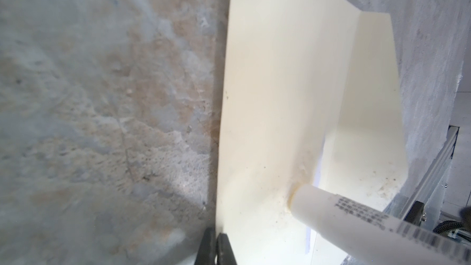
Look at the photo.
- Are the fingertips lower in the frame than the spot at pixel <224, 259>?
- No.
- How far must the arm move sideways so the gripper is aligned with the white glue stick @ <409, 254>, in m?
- Right: 0.082 m.
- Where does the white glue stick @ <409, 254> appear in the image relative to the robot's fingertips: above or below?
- Below.
